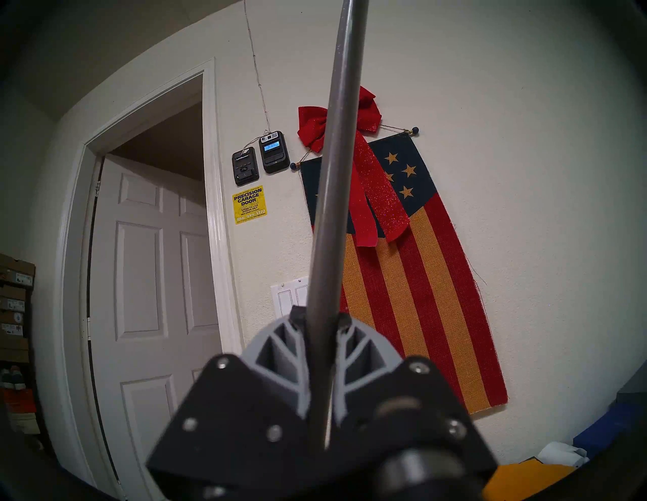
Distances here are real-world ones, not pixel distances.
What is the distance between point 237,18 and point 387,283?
0.424 m

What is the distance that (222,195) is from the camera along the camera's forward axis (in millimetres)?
216

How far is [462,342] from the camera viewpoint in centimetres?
14.3

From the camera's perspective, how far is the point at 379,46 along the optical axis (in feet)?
0.756

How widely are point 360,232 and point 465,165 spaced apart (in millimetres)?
97

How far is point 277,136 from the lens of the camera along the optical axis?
20.6 centimetres

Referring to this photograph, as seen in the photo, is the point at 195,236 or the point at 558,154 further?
the point at 195,236

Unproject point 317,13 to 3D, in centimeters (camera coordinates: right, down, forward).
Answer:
(-0.6, -30.1, 26.5)

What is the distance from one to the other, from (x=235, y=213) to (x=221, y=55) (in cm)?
23.0

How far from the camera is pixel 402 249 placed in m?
0.167

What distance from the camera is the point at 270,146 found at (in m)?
0.206

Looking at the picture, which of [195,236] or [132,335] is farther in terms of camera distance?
[195,236]

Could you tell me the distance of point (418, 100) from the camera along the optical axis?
20.1cm

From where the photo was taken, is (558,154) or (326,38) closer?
(558,154)

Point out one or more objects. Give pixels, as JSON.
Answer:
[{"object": "grey shoehorn", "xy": [336, 174]}]

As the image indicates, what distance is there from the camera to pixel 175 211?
292 mm

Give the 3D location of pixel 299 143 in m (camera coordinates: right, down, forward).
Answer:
(-0.020, -0.093, 0.211)

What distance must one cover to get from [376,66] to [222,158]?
0.175 metres
